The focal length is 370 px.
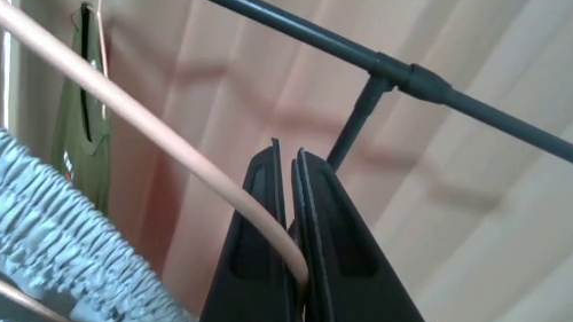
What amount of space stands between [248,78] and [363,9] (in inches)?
7.94

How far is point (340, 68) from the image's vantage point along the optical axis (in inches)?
24.14

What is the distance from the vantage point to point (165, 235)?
837mm

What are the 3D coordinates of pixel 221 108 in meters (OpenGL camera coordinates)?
(-0.114, 0.091, -0.643)

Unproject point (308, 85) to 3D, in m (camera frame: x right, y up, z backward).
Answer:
(0.035, 0.125, -0.627)

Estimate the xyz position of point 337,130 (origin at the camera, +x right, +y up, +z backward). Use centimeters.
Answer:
(9.0, 5.6, -68.7)

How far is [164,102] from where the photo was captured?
63.3cm

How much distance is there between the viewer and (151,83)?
610mm

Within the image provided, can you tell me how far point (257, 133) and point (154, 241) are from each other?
1.272 ft

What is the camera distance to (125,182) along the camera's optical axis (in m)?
0.75

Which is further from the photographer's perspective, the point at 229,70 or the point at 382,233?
the point at 382,233

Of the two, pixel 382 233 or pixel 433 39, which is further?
pixel 382 233

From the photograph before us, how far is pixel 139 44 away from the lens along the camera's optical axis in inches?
22.48

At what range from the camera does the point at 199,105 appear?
638mm

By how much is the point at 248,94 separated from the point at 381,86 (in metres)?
0.29

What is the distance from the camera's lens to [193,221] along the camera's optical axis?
2.667 ft

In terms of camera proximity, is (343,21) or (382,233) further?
(382,233)

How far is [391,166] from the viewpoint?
2.439 feet

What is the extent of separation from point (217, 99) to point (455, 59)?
15.35 inches

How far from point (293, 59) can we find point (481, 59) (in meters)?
0.30

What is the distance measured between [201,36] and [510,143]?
1.950ft
